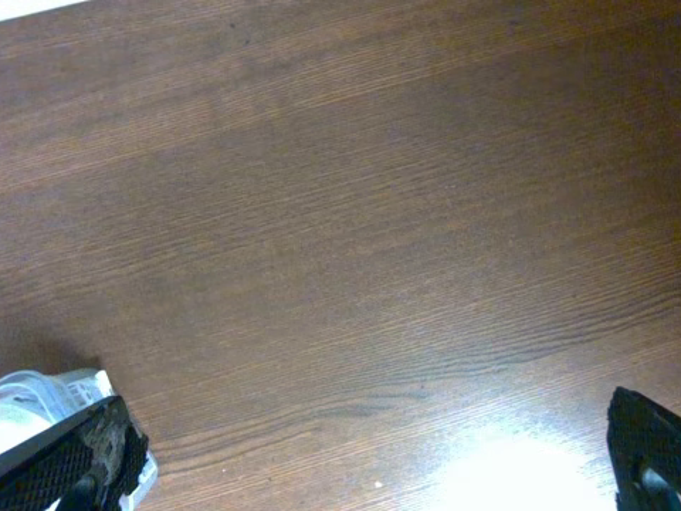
Quick one: depth of the point at (82, 87)? I need it in mm.
Answer:
around 409 millimetres
The point at (369, 102) to the point at (233, 338), how far? I need it in mm.
Answer:
around 242 millimetres
How far is it from the point at (20, 98) over to the point at (82, 87)? I need it in mm.
Answer:
around 54 millimetres
Determine the distance from the point at (651, 223) to the point at (216, 452). I need it in mm.
Answer:
around 443 millimetres
At what distance from the camera does the point at (651, 223) appear? I need it in mm.
Answer:
around 420 millimetres
